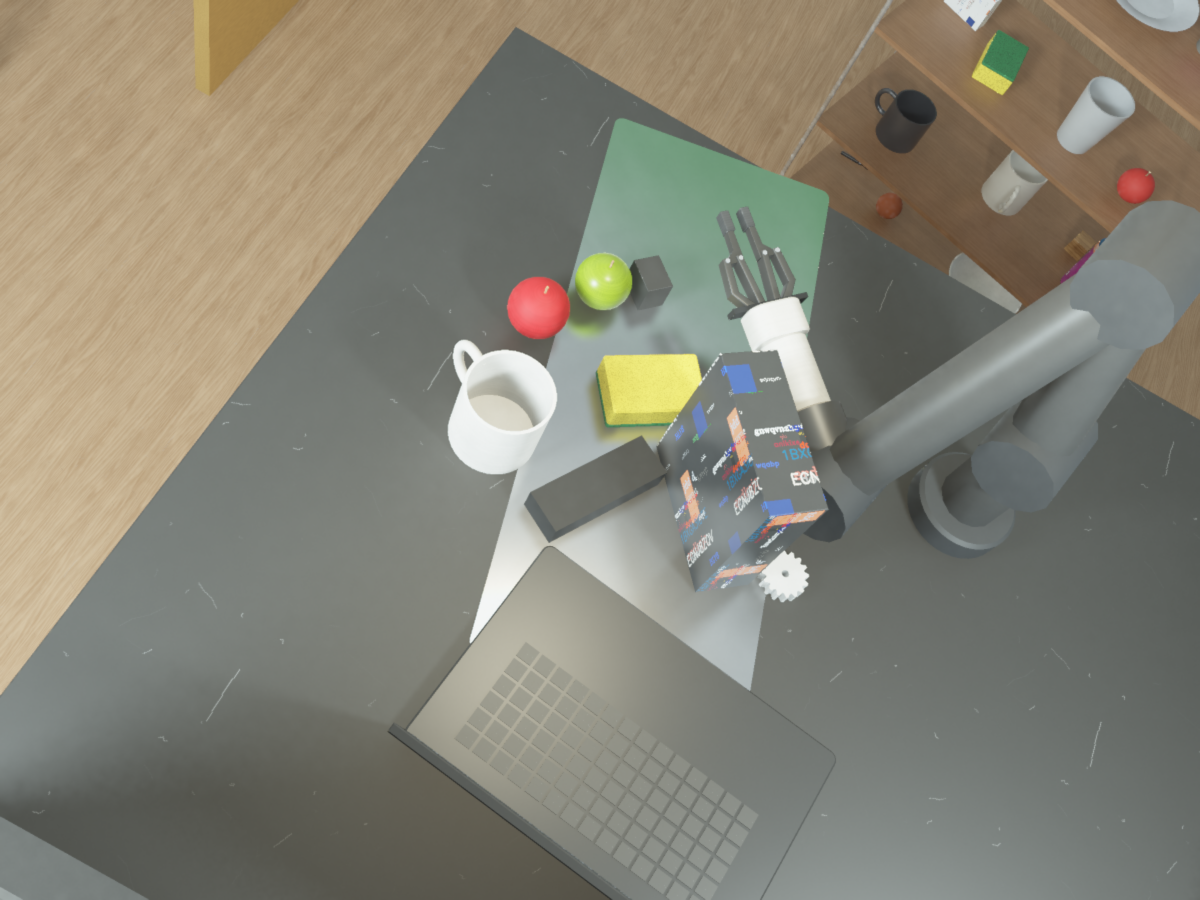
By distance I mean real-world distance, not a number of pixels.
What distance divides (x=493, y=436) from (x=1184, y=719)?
78.6cm

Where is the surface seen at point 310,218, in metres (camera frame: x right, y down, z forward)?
(-0.550, -0.440, 2.417)

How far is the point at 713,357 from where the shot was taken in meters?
1.376

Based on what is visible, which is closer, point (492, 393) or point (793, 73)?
point (492, 393)

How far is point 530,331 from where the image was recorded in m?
1.292

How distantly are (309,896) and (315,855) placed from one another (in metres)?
0.032

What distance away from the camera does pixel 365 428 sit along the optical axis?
4.043 feet

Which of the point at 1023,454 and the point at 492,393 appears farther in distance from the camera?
the point at 492,393

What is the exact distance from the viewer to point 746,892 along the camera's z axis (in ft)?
3.679

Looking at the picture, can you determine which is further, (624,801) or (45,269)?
(45,269)

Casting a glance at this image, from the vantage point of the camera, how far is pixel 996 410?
112.1 cm

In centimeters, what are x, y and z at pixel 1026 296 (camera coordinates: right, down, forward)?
(82.0, -29.5, 244.7)

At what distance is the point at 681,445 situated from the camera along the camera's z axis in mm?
1245

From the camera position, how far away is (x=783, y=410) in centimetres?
113.2

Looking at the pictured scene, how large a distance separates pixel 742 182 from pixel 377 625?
0.692 meters

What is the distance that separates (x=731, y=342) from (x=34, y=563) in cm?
124.2

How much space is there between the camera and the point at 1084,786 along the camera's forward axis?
126.9cm
